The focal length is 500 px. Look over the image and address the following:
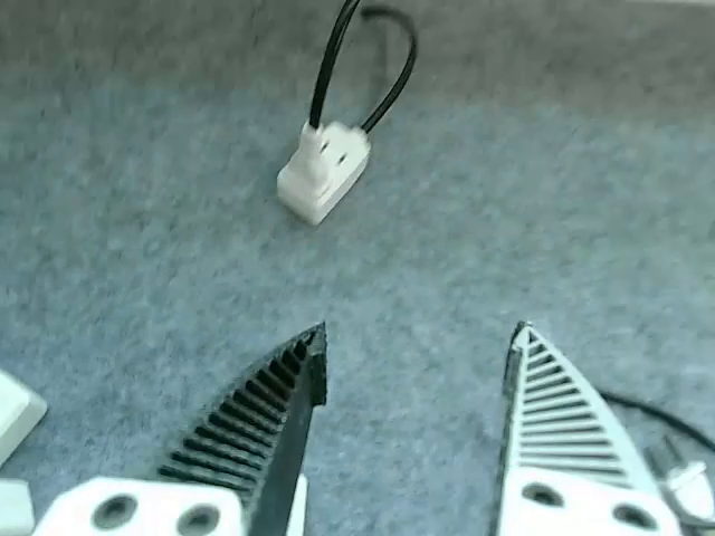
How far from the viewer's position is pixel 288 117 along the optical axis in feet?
0.989

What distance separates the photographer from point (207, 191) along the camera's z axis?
27.4 cm

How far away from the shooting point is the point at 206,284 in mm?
253

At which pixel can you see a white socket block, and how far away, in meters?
(325, 170), 0.250 meters

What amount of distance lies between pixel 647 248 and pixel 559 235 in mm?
56

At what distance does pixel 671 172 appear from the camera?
13.05 inches

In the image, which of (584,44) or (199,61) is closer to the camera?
(199,61)

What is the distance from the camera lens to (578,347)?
0.272 metres

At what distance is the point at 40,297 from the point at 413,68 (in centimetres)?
25.5

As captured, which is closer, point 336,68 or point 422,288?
point 422,288

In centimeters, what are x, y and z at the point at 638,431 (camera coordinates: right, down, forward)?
(14.3, 8.3, 25.7)

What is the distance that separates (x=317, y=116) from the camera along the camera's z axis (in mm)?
234

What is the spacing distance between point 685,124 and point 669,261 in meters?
0.115

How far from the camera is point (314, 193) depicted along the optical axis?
259 mm

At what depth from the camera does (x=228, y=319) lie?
0.248 metres

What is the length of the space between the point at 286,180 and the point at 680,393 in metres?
0.238

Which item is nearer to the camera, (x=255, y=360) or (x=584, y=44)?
(x=255, y=360)

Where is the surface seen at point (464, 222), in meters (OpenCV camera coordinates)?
(0.062, -0.027, 0.293)
